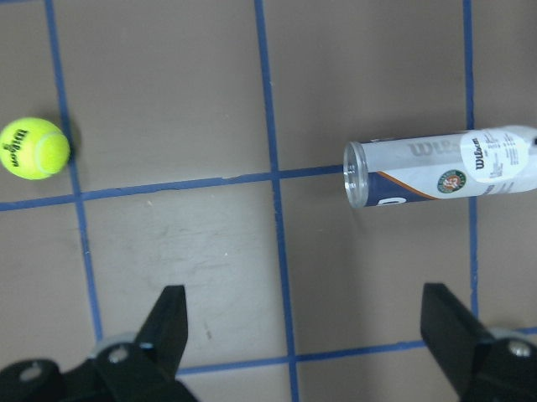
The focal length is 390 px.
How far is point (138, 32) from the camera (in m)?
0.448
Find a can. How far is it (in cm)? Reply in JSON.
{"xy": [489, 161], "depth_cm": 40.4}
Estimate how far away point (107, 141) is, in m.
0.463
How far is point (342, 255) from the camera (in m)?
0.489
